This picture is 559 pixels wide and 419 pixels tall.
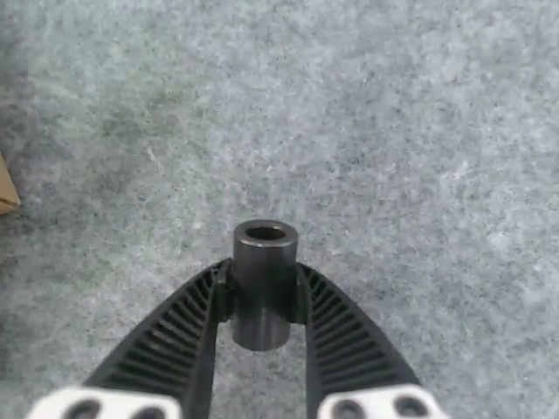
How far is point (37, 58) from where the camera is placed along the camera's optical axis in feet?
0.540

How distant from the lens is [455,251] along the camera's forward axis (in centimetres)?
15.7

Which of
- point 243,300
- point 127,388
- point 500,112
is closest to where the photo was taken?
point 127,388

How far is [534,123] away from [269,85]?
11.2cm

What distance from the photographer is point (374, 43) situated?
0.169 meters

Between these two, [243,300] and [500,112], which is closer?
[243,300]

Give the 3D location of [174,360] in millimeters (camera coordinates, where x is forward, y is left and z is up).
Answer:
(88, 22, -34)

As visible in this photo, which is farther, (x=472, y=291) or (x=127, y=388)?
(x=472, y=291)

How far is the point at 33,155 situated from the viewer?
0.520 ft

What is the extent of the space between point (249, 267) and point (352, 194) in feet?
0.204

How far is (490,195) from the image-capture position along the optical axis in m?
0.161

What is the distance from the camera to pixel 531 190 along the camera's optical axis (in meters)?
0.161

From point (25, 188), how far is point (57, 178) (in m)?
0.013

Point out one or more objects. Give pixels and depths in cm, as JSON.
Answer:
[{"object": "black sleeve", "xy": [264, 263], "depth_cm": 11.4}]

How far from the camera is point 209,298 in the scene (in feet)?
0.362

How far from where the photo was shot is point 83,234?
0.507 feet

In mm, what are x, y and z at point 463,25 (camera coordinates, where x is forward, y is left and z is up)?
(172, -81, 78)

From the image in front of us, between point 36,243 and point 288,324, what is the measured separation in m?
0.104
